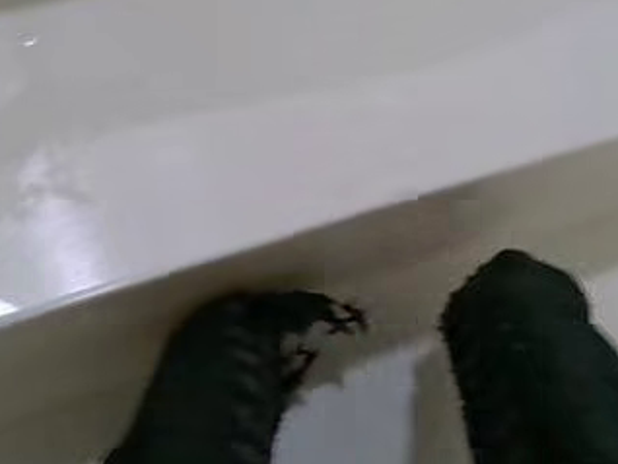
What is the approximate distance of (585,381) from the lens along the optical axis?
68 mm

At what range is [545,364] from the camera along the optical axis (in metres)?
0.072

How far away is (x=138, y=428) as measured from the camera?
6.9 cm

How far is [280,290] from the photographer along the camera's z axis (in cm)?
8.5

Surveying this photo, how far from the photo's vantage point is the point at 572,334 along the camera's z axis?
0.253ft

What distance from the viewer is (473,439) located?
0.081 meters

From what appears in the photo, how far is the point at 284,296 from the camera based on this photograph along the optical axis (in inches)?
3.55
